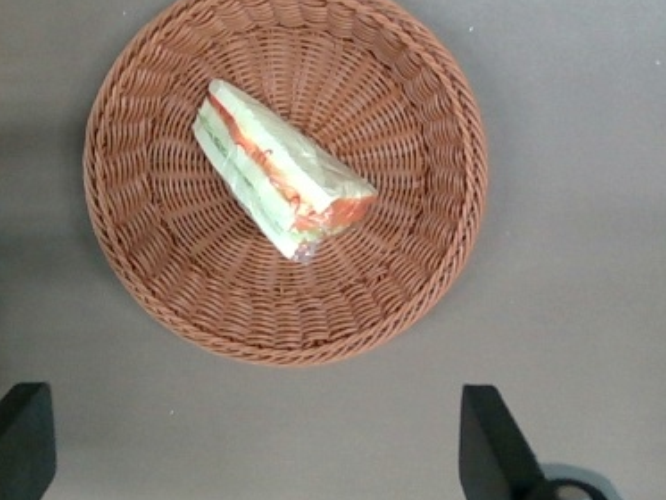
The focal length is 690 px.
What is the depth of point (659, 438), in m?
0.608
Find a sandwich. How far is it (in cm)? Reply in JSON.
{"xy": [279, 172], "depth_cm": 45.4}
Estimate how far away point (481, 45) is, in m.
0.537
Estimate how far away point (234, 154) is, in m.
0.483
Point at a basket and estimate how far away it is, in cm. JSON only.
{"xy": [149, 256], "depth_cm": 54.2}
